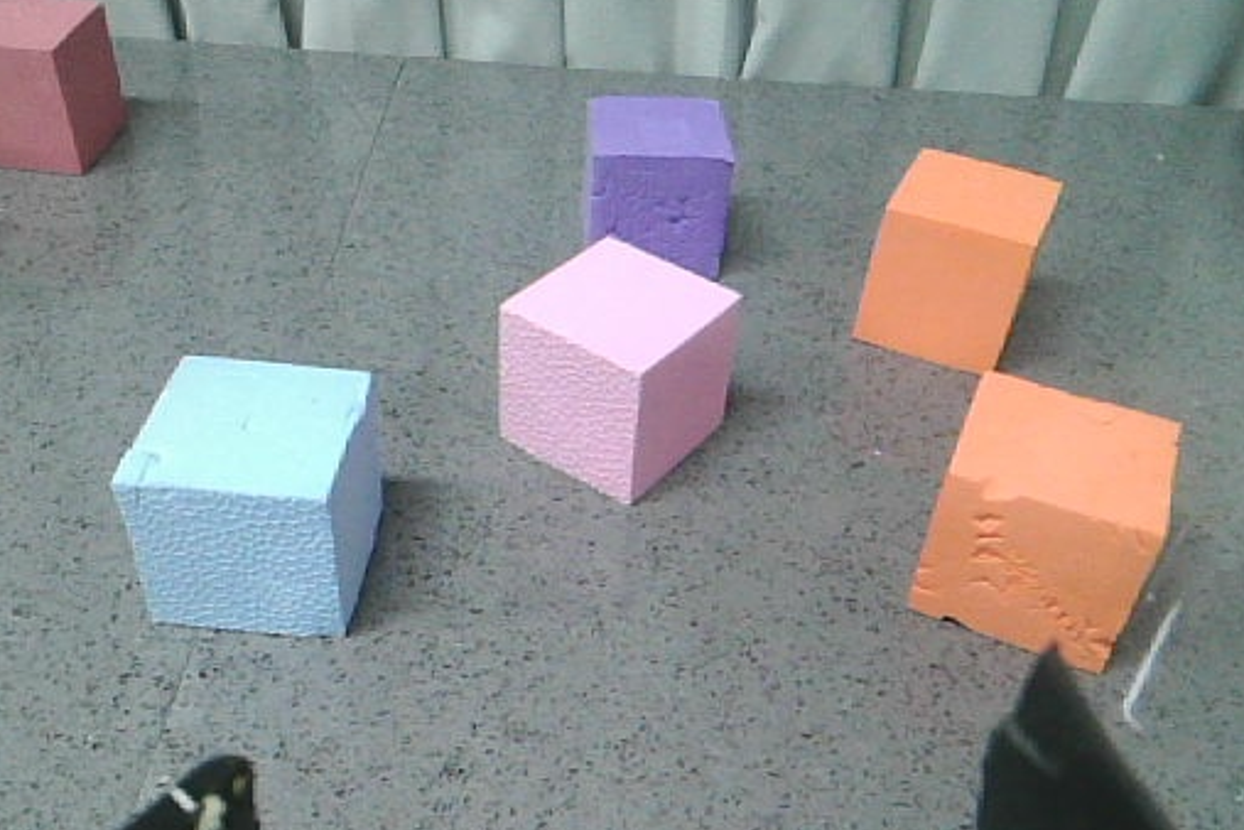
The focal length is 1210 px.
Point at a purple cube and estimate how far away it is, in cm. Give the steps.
Position in the image: (663, 158)
Opposite edges: (588, 182), (730, 189)
Apparent size = √((730 − 588)² + (189 − 182)²) = 142 px
Real size ≈ 6.0 cm
Distance from the camera = focal length × real size / apparent size = 1210 × 6.0 / 142 = 51.1 cm
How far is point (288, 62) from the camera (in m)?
0.684
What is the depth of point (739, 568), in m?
0.408
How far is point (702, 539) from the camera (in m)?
0.417
